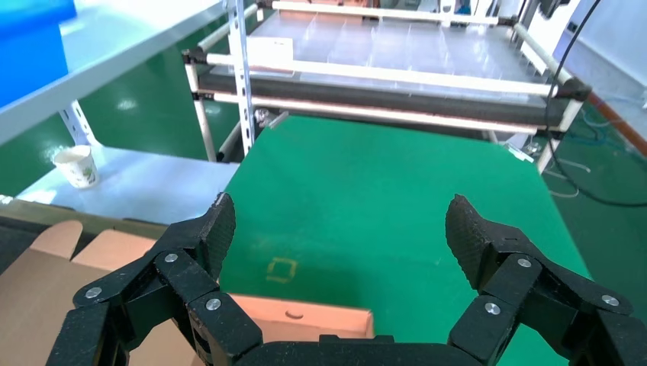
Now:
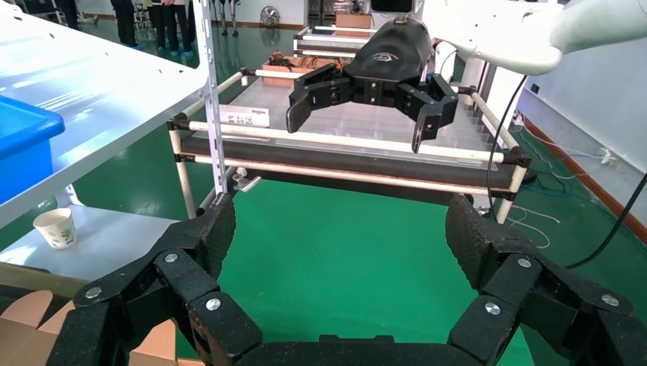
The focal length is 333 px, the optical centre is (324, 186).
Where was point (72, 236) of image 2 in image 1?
[94, 176]
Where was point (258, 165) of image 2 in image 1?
[282, 102]
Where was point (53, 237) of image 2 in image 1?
[74, 175]
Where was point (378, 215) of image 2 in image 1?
[420, 151]
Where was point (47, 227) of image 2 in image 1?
[68, 164]
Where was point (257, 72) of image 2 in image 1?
[274, 4]
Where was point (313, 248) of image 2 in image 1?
[352, 184]
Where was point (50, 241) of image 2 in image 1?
[72, 180]
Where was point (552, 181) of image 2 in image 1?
[583, 129]
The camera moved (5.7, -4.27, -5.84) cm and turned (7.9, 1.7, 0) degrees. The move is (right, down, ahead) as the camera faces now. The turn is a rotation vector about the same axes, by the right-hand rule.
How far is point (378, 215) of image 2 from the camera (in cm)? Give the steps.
Match in image 1: (420, 151)
Lens distortion: small
Without the rotation = (420, 151) rotated by (-7.9, -1.7, 0) degrees = (409, 197)
Disparity in x = 409 - 378 = 31 px
Pixels from centre = 409 - 324 = 85 px
Depth = (focal length * move right - pixels from centre * move ahead) / disparity = (333 * 5.7 - 85 * (-5.84)) / 31 = (1898.1 - (-496.4)) / 31 = 2394.5 / 31 = 77.2 cm
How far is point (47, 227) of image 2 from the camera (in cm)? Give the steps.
Match in image 1: (68, 164)
Lens distortion: small
Without the rotation = (68, 164) rotated by (-7.9, -1.7, 0) degrees = (52, 210)
Disparity in y = 210 - 227 = -17 px
Pixels from centre = 210 - 186 = 24 px
Depth = (focal length * move down - pixels from centre * move ahead) / disparity = (333 * (-4.27) - 24 * (-5.84)) / (-17) = (-1421.91 - (-140.16)) / (-17) = -1281.75 / (-17) = 75.4 cm
